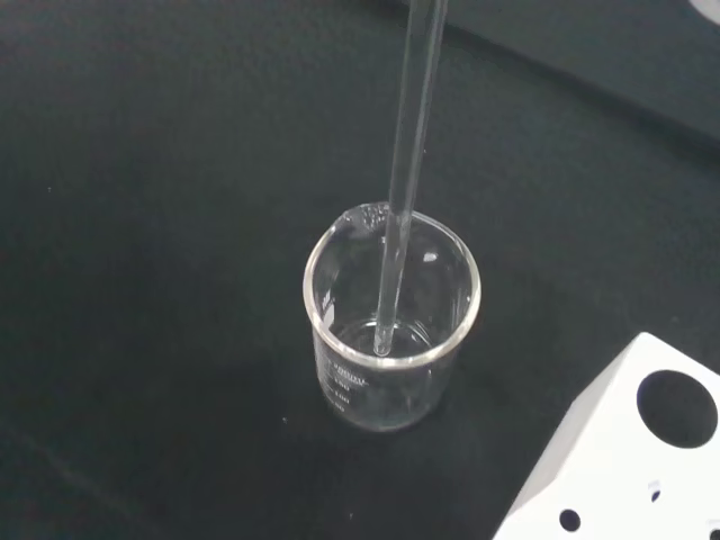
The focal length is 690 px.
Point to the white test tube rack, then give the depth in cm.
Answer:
(630,462), 24.7 cm

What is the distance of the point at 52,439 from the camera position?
328mm

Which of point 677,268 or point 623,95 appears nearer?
point 677,268

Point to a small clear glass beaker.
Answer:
[390,329]

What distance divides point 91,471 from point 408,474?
0.148m

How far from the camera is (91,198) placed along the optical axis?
395 millimetres

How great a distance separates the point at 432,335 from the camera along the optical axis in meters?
0.343

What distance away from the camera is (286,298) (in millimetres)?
369

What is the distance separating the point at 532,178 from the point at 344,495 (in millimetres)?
217

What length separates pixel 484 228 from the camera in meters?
0.396

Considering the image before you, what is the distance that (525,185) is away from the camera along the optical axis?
41.3cm

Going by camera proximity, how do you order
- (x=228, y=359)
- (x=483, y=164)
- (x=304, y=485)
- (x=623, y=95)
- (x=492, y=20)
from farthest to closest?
1. (x=492, y=20)
2. (x=623, y=95)
3. (x=483, y=164)
4. (x=228, y=359)
5. (x=304, y=485)

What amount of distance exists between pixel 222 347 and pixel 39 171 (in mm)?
158

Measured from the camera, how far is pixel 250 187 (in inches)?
15.88

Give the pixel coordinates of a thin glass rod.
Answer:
[403, 179]

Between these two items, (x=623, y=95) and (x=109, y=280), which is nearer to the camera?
(x=109, y=280)

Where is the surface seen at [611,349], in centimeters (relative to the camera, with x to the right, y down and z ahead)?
(13.0, 4.1, 36.3)

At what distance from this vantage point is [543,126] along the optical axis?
43.5 cm

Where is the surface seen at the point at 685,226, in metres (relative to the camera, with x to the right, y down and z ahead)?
(0.187, -0.026, 0.402)

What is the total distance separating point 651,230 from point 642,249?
0.050ft
